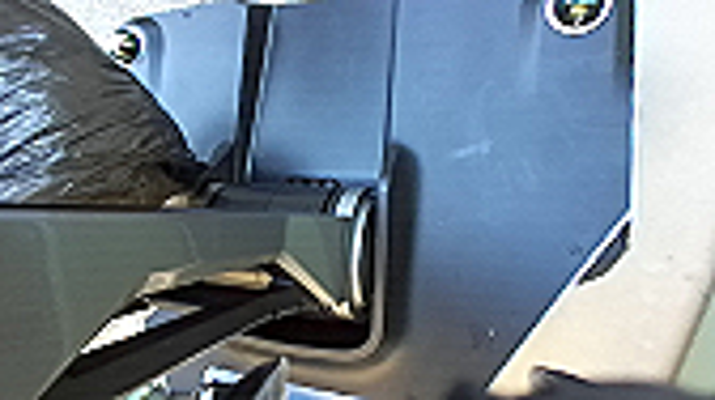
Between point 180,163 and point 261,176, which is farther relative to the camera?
point 261,176

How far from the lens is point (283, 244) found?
25.3 cm

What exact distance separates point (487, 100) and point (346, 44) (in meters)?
0.173

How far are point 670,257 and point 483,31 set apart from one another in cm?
47.3

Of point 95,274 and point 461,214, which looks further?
point 461,214

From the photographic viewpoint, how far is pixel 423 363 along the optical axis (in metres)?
0.383

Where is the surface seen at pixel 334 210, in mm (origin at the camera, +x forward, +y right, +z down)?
(344, -20, 10)

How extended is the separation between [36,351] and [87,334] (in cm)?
1.6

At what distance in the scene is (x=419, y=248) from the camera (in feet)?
1.277

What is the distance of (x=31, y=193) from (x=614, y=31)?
0.479m

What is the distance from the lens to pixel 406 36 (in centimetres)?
41.1

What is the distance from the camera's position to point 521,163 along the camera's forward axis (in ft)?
1.219

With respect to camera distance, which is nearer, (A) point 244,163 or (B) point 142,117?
(B) point 142,117

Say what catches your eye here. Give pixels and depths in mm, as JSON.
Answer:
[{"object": "dark plate", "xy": [491, 159], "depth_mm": 379}, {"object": "jointed bar", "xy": [159, 244], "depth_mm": 158}]

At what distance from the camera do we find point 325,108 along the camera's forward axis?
1.473ft

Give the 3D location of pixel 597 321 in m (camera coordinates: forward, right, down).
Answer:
(0.608, 0.384, 0.194)

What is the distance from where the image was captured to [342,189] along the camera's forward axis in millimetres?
365

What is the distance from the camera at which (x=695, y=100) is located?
1.842 feet
